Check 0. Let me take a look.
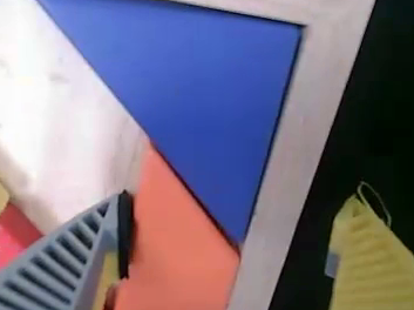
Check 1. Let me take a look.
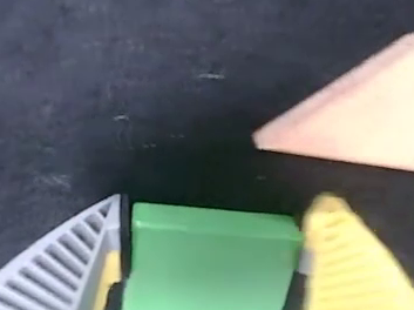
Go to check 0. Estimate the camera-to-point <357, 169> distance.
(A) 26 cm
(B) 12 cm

(B) 12 cm

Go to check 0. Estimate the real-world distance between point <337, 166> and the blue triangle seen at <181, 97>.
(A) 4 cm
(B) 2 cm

(A) 4 cm

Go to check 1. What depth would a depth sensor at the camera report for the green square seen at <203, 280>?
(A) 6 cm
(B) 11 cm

(B) 11 cm

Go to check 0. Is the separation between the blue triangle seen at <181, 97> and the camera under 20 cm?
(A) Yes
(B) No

(A) Yes

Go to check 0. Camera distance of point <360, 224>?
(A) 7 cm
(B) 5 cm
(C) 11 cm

(C) 11 cm

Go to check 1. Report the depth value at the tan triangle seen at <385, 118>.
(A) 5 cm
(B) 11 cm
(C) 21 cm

(B) 11 cm

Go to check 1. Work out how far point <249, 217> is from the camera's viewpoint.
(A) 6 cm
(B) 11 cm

(B) 11 cm

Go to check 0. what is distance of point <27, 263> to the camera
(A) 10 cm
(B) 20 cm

(A) 10 cm

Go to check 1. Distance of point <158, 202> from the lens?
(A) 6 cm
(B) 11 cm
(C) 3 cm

(B) 11 cm

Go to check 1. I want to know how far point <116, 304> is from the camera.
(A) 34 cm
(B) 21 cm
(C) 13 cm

(C) 13 cm

